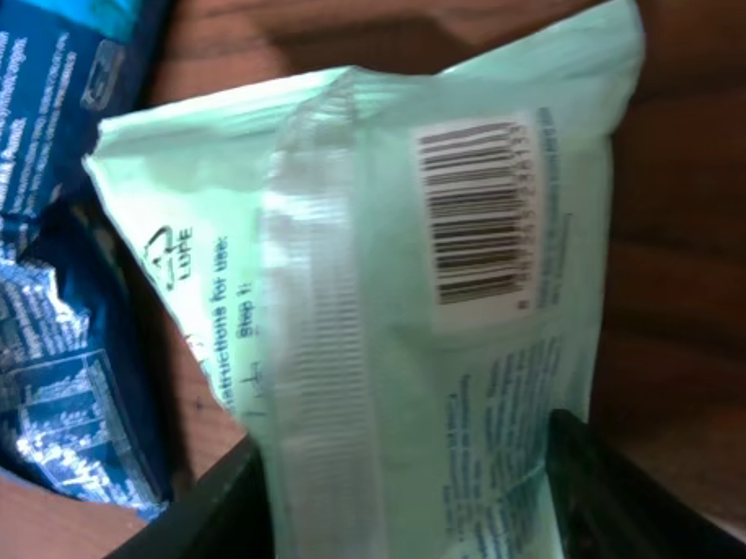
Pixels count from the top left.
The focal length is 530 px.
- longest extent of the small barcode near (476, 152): 3 cm.
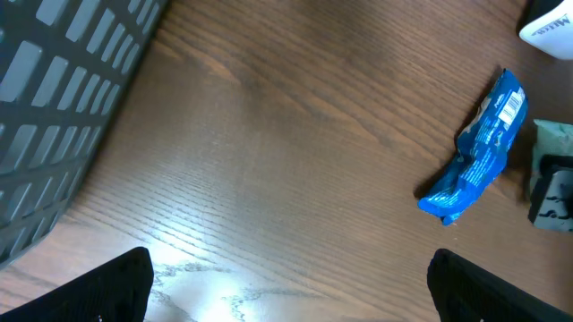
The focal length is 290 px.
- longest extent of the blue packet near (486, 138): 16 cm.
